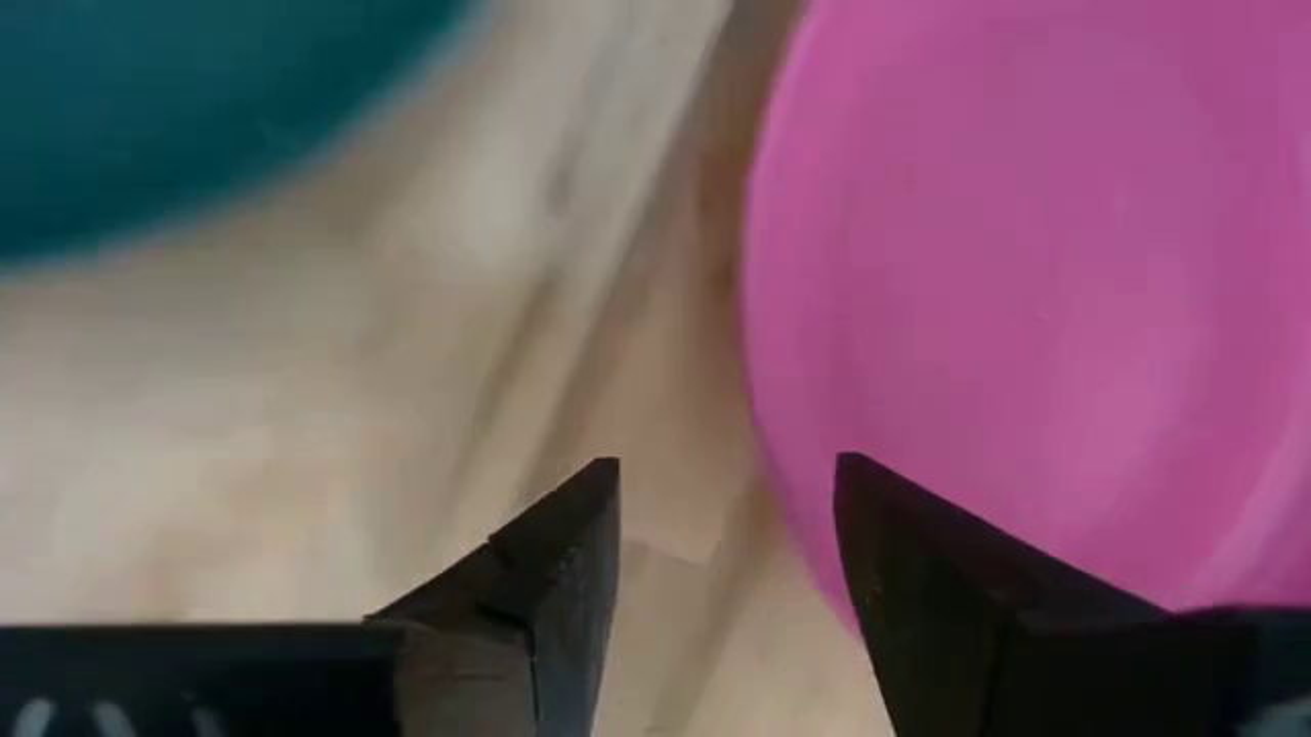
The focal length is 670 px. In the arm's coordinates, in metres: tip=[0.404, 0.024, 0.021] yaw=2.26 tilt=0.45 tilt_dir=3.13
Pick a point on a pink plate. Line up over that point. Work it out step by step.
Pink plate: at (1031, 215)
Where the gripper would land: (678, 458)
Offset right in the picture ≈ 0.080 m
Offset up in the picture ≈ 0.053 m
Picture right, in the arm's axes = (cos(yaw), sin(yaw)) = (cos(2.26), sin(2.26)) = (-0.636, 0.772)
Picture up, in the arm's axes = (-sin(yaw), cos(yaw)) = (-0.772, -0.636)
Move = offset right × picture right + offset up × picture up = 0.080 × (-0.636, 0.772) + 0.053 × (-0.772, -0.636) = (-0.092, 0.028) m
New position = tip + move = (0.404, 0.024) + (-0.092, 0.028) = (0.312, 0.052) m
Distance to move = √((-0.092)² + 0.028²) = 0.096 m
Lined up before moving (within 0.02 m)? 0.096 ≥ 0.02, so no
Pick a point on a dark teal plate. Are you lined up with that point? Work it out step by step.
Dark teal plate: at (171, 95)
Where the gripper would land: (678, 458)
Offset right in the picture ≈ -0.084 m
Offset up in the picture ≈ 0.059 m
Picture right, in the arm's axes = (cos(yaw), sin(yaw)) = (cos(2.26), sin(2.26)) = (-0.636, 0.772)
Picture up, in the arm's axes = (-sin(yaw), cos(yaw)) = (-0.772, -0.636)
Move = offset right × picture right + offset up × picture up = -0.084 × (-0.636, 0.772) + 0.059 × (-0.772, -0.636) = (0.008, -0.102) m
New position = tip + move = (0.404, 0.024) + (0.008, -0.102) = (0.412, -0.078) m
Distance to move = √(0.008² + (-0.102)²) = 0.102 m
Lined up (within 0.02 m)? 0.102 ≥ 0.02, so no
